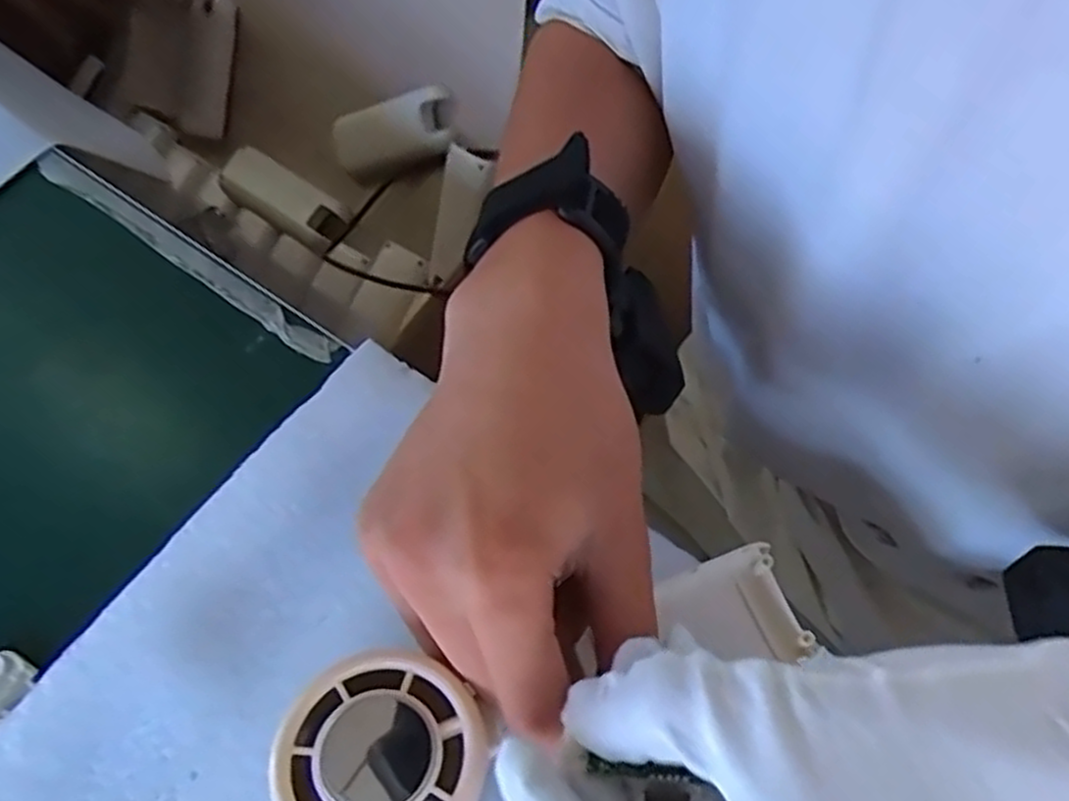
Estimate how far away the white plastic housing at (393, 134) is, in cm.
53.6
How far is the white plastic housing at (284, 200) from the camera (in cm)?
59.2
